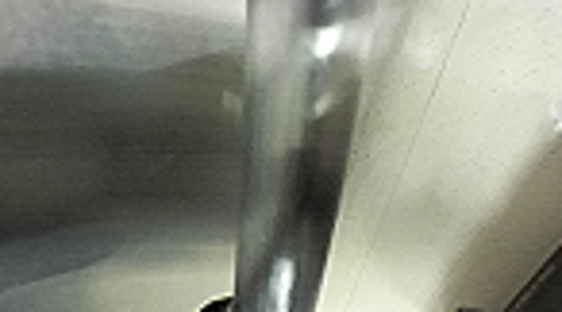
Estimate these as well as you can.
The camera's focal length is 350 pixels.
Give me the depth of pixel (494,21). I need it in centimetres.
66.6
How far off is pixel (286,171) from pixel (494,21) in centimetres?
75.9
Straight-line distance, pixel (560,283) to pixel (417,179) in centimetres?
33.2
